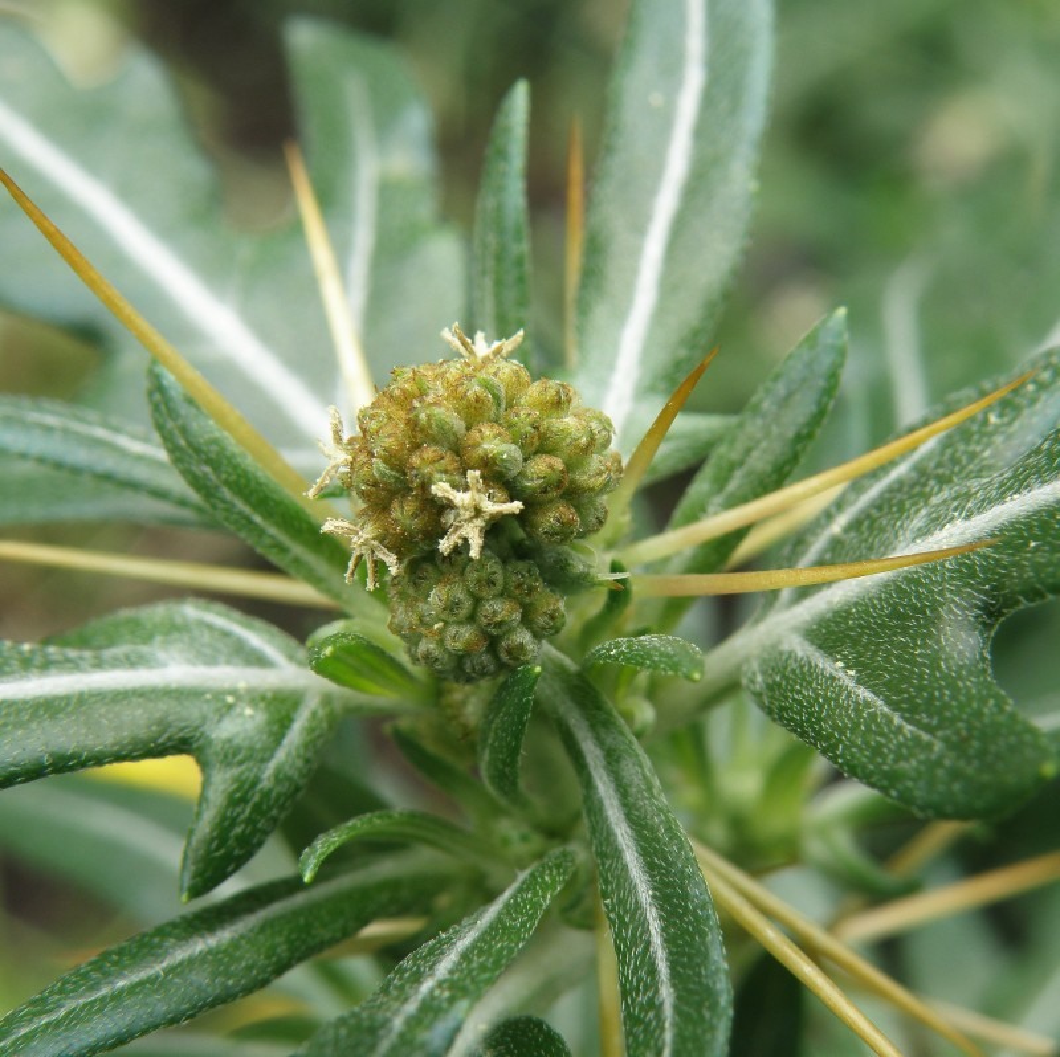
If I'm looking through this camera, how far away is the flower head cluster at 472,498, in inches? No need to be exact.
2
